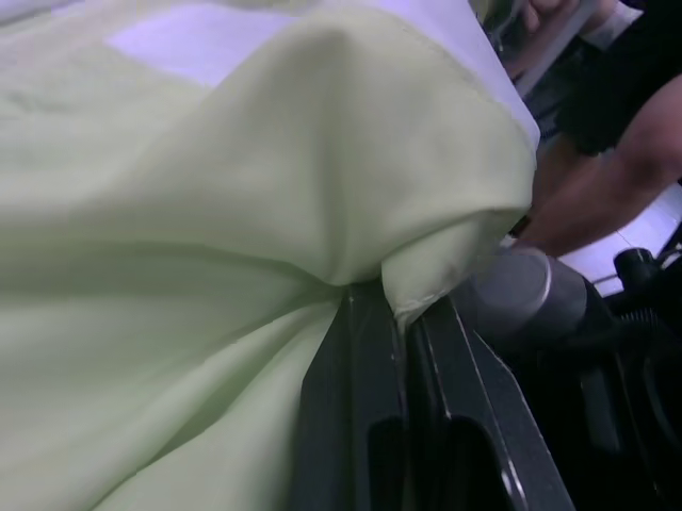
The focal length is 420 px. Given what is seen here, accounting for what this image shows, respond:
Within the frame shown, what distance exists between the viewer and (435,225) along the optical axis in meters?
0.073

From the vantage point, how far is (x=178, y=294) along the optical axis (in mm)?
91

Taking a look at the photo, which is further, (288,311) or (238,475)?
(288,311)

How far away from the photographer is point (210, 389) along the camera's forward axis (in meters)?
0.082

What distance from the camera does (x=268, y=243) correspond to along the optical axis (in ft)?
0.282

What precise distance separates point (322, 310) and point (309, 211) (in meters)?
0.021

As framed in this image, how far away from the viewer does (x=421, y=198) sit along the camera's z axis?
0.075 meters

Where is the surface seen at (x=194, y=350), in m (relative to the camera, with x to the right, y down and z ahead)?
(-0.032, 0.020, 0.091)

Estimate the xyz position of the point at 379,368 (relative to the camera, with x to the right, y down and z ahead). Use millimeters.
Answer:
(6, 17, 65)

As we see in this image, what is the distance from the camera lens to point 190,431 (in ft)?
0.252

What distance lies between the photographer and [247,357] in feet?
0.280

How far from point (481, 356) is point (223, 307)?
5.5 centimetres

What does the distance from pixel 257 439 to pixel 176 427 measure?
0.061ft

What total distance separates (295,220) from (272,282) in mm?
15

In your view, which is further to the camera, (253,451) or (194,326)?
(194,326)

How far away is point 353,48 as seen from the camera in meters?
0.074

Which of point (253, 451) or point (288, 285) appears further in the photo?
point (288, 285)

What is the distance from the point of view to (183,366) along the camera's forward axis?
88 millimetres

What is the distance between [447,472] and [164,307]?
0.064 m

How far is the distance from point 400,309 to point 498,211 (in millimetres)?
24

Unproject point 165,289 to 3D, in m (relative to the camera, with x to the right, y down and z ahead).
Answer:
(-0.038, 0.007, 0.090)
